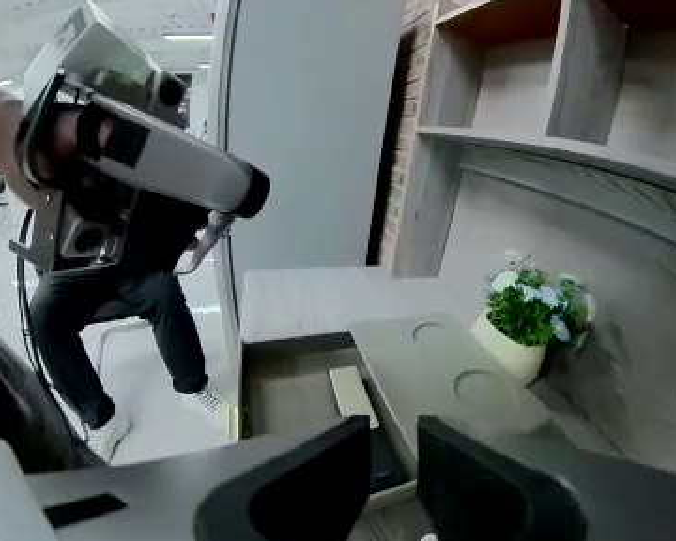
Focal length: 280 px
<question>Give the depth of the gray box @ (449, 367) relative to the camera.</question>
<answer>13.1 in</answer>
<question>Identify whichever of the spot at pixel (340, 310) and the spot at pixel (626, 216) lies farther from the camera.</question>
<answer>The spot at pixel (340, 310)</answer>
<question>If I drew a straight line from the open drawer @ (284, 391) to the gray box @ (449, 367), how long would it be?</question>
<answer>8.4 in</answer>
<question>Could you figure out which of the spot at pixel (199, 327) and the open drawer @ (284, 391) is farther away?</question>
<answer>The spot at pixel (199, 327)</answer>
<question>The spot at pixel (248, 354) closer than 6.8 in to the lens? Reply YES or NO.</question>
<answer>NO</answer>
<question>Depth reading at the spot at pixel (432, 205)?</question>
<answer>23.4 in</answer>
